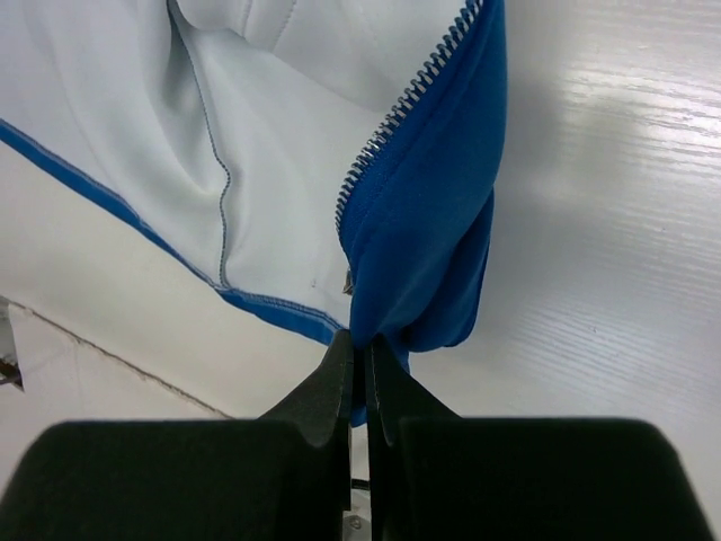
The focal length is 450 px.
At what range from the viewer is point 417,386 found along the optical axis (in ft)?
0.316

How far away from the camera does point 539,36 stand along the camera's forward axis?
21.5 centimetres

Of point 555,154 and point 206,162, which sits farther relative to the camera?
point 206,162

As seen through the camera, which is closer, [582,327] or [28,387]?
[582,327]

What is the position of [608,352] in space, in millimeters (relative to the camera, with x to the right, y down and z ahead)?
(131, 42, 241)

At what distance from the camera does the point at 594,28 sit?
0.670ft

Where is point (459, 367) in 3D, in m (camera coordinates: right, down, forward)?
(0.058, 0.059, 0.285)

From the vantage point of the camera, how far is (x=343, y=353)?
4.73 inches

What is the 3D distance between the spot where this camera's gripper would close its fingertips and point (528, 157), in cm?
14.7

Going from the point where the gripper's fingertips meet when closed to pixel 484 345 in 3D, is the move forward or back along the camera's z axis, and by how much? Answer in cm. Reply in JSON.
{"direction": "forward", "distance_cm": 12.4}

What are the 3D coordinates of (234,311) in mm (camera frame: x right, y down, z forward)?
(-110, 29, 362)

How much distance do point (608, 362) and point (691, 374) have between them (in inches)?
1.49

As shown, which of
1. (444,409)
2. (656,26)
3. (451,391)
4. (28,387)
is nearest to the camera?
(444,409)

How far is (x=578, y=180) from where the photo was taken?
0.738ft

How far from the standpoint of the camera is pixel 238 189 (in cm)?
31.2

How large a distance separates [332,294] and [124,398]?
0.310m

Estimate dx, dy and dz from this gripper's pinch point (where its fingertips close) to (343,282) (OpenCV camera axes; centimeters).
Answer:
(-1.4, -1.7, 14.2)

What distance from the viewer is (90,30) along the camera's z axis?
0.337 m

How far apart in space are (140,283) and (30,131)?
7.13 inches

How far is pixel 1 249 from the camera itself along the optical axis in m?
0.503

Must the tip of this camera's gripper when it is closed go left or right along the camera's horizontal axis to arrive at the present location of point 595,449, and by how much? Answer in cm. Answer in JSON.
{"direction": "right", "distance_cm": 2.0}

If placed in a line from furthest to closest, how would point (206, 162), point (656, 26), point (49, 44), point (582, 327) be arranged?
point (49, 44) > point (206, 162) > point (582, 327) > point (656, 26)

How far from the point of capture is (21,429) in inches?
23.83

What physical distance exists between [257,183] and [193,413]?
24.4cm

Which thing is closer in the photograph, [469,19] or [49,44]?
[469,19]

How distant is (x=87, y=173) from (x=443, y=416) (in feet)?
1.408

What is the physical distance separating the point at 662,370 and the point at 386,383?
204 mm
